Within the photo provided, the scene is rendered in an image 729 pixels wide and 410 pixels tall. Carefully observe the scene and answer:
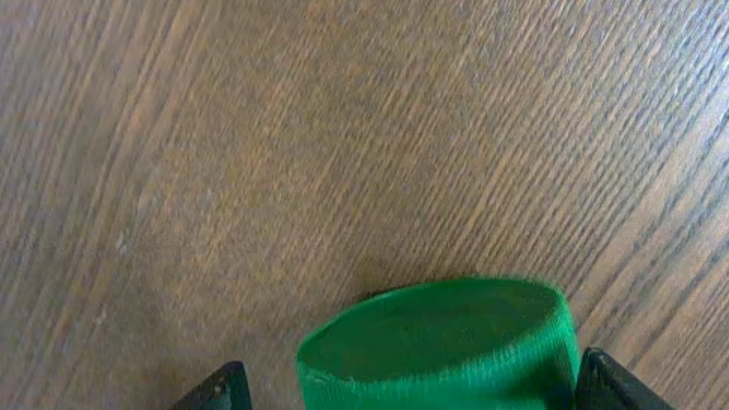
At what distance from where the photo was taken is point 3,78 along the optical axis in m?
0.178

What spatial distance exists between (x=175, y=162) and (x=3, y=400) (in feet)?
0.393

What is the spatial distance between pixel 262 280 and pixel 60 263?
7.6 cm

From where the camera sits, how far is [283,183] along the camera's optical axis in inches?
6.28

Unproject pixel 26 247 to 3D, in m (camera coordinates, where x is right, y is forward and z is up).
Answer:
(-0.121, 0.184, -0.015)

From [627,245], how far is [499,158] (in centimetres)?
4.6

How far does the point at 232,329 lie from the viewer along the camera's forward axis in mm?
169

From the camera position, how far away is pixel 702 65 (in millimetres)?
128

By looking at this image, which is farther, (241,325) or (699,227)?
(241,325)

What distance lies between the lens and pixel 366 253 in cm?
15.6

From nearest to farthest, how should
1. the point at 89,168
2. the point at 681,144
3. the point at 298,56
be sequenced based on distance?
the point at 681,144, the point at 298,56, the point at 89,168

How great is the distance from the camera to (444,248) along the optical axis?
0.151 meters

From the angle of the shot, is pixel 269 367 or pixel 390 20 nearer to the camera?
pixel 390 20

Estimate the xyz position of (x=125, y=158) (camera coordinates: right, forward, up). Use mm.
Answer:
(-80, 171, 16)

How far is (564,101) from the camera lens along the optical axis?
138mm

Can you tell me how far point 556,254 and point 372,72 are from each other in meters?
0.079

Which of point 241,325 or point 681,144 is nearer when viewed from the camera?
point 681,144

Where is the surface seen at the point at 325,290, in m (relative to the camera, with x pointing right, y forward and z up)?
(-0.012, 0.161, -0.028)

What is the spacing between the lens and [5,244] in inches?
7.31

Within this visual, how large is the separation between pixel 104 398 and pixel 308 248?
99 millimetres

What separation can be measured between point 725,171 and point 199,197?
161 mm

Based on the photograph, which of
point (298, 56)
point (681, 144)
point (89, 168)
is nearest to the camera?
point (681, 144)

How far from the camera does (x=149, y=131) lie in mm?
168
